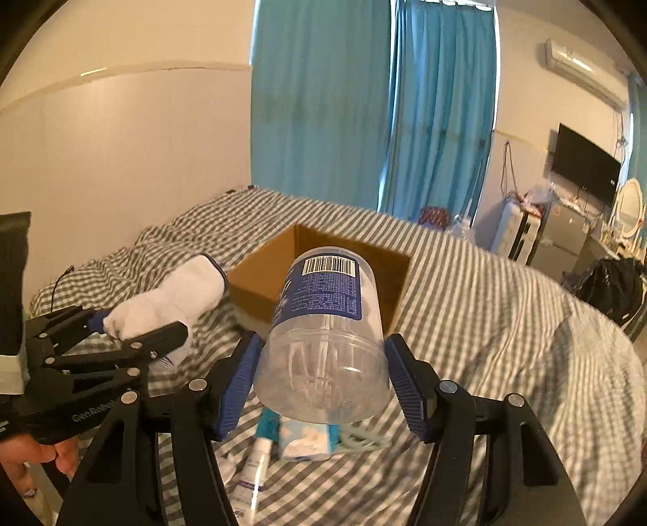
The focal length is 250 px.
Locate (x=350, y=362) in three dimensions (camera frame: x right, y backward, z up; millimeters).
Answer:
(10, -90, -34)

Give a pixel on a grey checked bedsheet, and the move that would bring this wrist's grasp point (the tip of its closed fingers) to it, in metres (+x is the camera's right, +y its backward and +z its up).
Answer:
(485, 344), offset (0.259, -0.197, -0.081)

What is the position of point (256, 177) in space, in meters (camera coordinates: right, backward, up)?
(-0.285, -0.987, 0.401)

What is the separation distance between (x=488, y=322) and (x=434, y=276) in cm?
15.3

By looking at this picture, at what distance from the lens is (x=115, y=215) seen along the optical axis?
0.468 metres

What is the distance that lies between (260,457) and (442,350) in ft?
0.963

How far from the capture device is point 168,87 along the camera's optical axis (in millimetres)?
442

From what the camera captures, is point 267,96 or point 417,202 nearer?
point 267,96

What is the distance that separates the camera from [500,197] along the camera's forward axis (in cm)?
160.5

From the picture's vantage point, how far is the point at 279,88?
853 mm

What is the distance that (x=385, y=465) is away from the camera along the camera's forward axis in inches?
8.17

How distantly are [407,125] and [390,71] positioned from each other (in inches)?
20.94

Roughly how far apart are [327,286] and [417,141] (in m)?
2.250

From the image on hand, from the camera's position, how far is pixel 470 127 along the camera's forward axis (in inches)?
61.76

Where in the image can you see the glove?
(178,300)

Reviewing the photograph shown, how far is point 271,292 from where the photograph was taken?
414 mm

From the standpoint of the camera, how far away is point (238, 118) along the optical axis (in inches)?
27.70

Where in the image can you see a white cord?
[364,441]

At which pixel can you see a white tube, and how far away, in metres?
(255, 465), 0.190 metres

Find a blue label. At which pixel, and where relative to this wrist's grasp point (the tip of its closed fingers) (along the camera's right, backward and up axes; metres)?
(327, 295), offset (0.001, 0.012, 0.025)

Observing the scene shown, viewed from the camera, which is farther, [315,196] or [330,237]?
[315,196]

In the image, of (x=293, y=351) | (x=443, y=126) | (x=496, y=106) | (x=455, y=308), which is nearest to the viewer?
(x=293, y=351)

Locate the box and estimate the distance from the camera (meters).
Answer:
(259, 279), 0.373 meters
